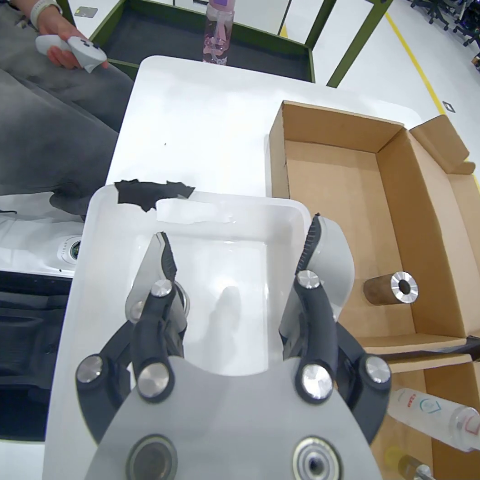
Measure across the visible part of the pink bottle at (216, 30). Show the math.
Real span ≈ 7.4 cm
Edge pixels: (204, 30), (231, 32)
Span in the image = √((231 - 204)² + (32 - 30)²) = 27 px
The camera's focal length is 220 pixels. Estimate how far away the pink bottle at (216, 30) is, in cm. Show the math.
Depth = focal length · real span / span in the image = 220 · 7.4 / 27 = 60.3 cm
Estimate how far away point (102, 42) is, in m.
0.588
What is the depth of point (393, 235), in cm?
33.6
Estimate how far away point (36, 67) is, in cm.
37.6
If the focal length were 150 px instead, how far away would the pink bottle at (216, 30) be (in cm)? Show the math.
Depth = focal length · real span / span in the image = 150 · 7.4 / 27 = 41.1 cm
